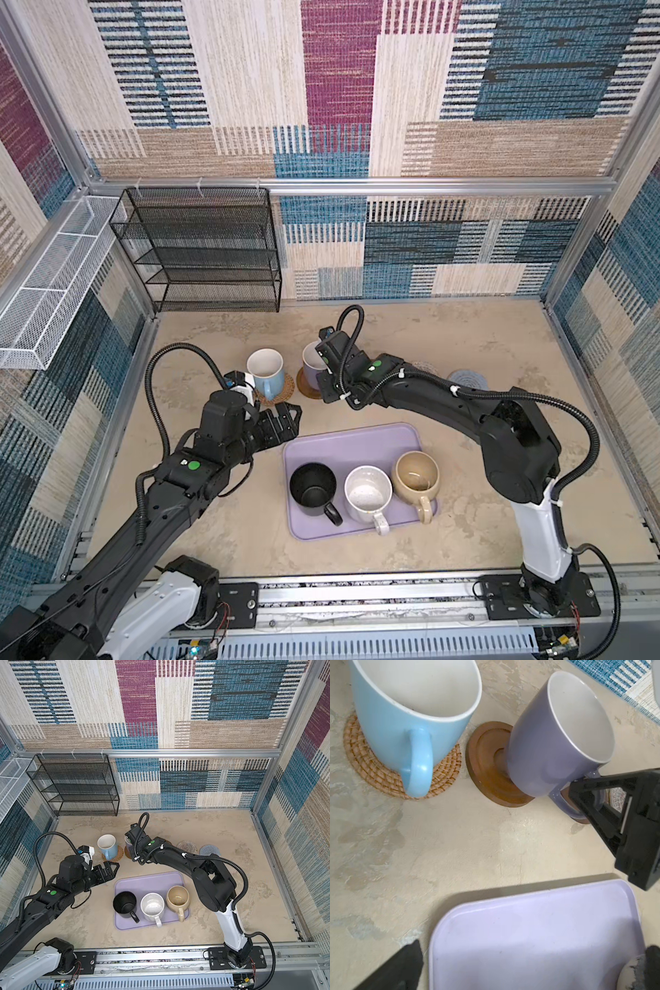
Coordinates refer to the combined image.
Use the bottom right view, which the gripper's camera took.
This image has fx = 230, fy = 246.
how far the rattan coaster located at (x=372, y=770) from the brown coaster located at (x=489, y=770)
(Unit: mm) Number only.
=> 119
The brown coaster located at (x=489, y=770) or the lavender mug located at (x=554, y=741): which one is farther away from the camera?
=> brown coaster
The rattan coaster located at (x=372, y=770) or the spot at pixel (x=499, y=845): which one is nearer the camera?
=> rattan coaster located at (x=372, y=770)
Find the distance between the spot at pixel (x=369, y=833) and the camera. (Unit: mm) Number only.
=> 227
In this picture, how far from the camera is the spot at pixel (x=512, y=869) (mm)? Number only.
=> 276
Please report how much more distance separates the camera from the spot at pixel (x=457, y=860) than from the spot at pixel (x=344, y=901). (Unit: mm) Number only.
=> 45
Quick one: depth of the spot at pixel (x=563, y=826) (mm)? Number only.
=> 328
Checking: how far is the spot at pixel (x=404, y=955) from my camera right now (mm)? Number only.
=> 91
